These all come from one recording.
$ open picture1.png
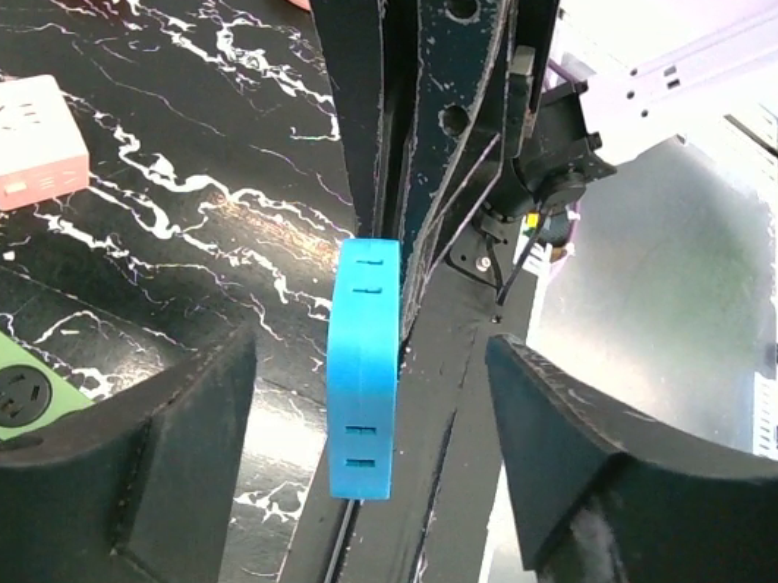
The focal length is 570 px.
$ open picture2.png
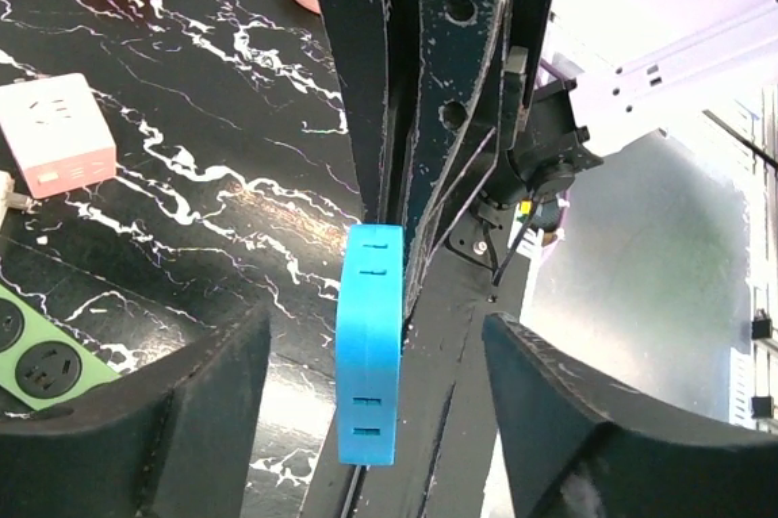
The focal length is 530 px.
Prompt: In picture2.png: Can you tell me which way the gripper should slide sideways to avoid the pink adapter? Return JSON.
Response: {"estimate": "right"}

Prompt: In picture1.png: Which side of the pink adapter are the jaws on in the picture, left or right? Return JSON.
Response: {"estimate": "right"}

